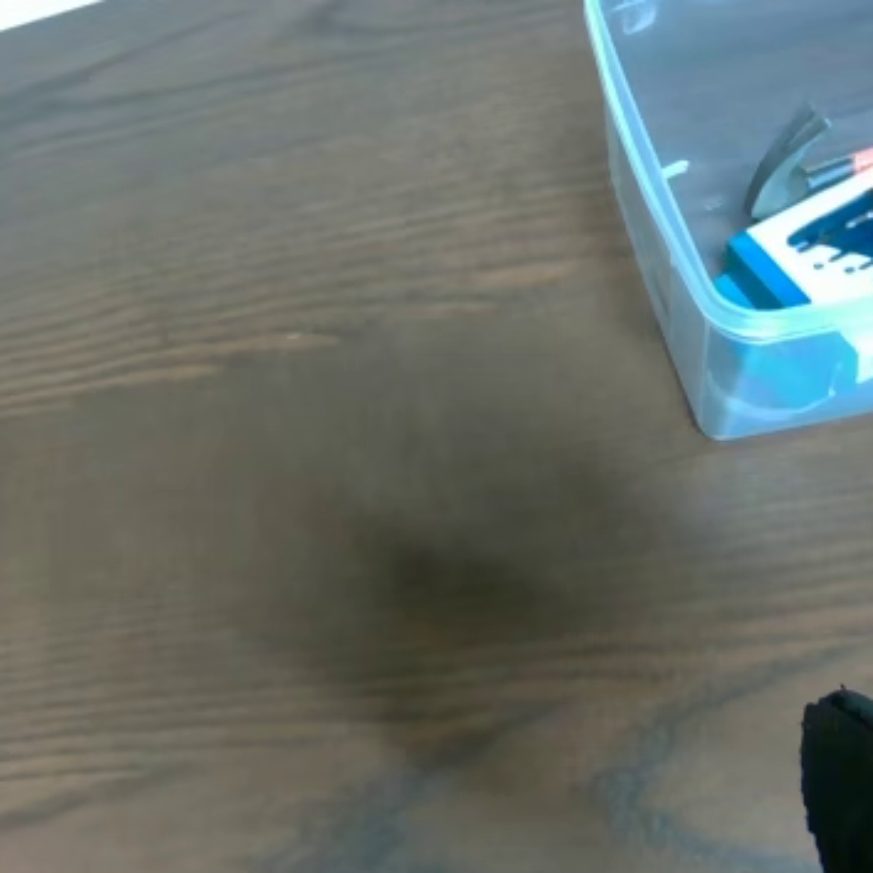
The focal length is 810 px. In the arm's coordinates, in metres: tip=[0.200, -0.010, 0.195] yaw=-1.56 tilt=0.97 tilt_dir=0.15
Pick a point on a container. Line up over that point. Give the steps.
Container: at (715, 65)
Where the gripper would land: (522, 831)
Error right in the image ~ 0.123 m
Error up in the image ~ 0.358 m
Image right, in the arm's axes = (cos(yaw), sin(yaw)) = (cos(-1.56), sin(-1.56)) = (0.011, -1.000)
Image up, in the arm's axes = (-sin(yaw), cos(yaw)) = (1.000, 0.011)
Move = error right * image right + error up * image up = 0.123 * (0.011, -1.000) + 0.358 * (1.000, 0.011) = (0.359, -0.119) m
Goal = tip + move = (0.200, -0.010) + (0.359, -0.119) = (0.559, -0.129) m
Distance to move = sqrt(0.359**2 + (-0.119)**2) = 0.378 m
Lined up before the move (within 0.02 m)? 0.378 >= 0.02, so no
